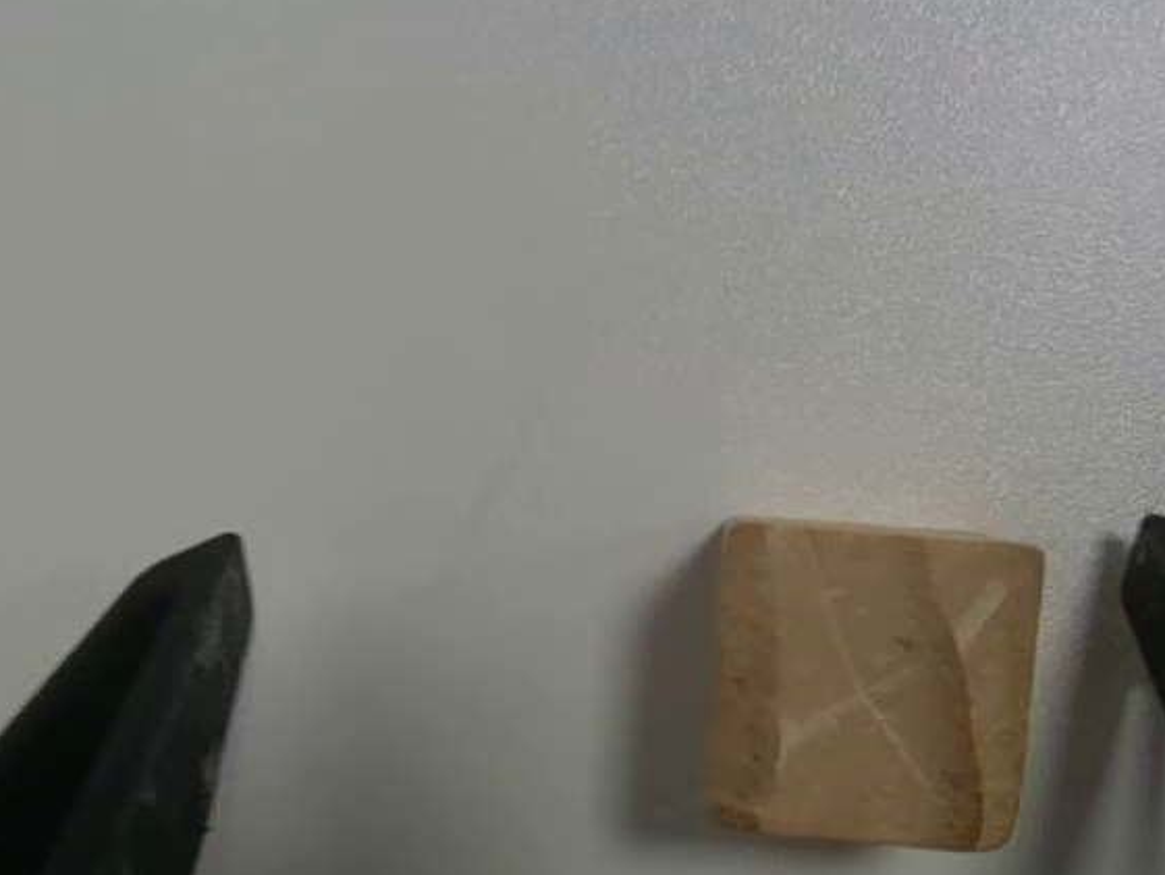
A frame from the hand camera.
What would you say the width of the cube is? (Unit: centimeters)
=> 2.6
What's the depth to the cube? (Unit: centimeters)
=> 10.9
